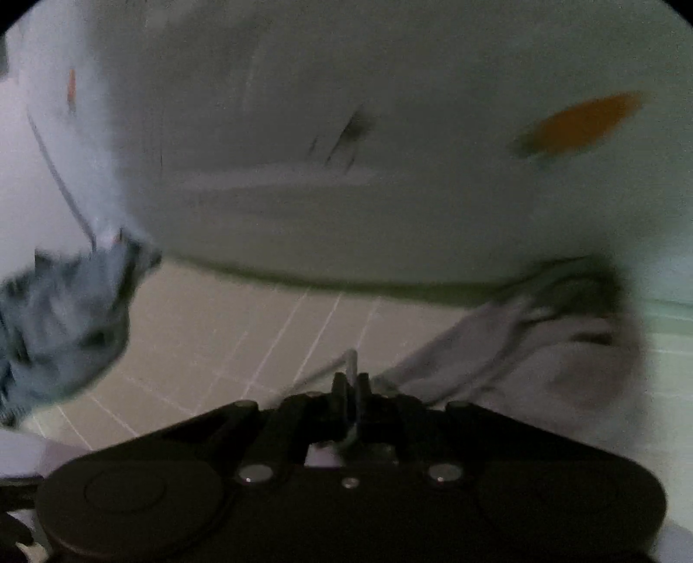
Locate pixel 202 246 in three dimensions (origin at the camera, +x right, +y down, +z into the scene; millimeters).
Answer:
(-190, -69, 373)

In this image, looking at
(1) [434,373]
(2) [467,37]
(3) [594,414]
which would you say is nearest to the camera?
(2) [467,37]

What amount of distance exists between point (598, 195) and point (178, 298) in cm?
45.6

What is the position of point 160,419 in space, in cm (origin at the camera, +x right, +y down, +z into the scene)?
(-18.0, 11.0, 24.8)

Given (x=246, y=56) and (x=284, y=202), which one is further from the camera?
(x=284, y=202)

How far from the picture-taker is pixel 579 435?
13.9 centimetres

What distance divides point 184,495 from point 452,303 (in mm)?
276

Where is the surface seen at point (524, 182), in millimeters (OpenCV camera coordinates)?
(106, -73, 169)

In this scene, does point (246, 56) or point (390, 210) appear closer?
point (246, 56)

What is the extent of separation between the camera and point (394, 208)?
22.6 cm

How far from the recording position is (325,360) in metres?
0.271

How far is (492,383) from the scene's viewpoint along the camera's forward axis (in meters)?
0.203

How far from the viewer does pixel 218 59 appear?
0.156 m

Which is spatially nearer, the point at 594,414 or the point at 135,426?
the point at 594,414

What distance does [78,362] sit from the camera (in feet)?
0.991

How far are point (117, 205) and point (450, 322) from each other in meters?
0.534

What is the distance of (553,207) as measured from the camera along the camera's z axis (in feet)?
0.582

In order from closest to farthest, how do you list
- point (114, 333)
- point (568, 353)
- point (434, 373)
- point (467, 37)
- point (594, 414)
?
1. point (467, 37)
2. point (594, 414)
3. point (568, 353)
4. point (434, 373)
5. point (114, 333)

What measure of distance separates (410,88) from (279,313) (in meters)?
0.246

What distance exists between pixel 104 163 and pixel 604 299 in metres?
0.605

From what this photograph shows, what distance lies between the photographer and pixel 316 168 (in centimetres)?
21.6

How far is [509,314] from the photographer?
228mm

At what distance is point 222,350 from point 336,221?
0.552 ft
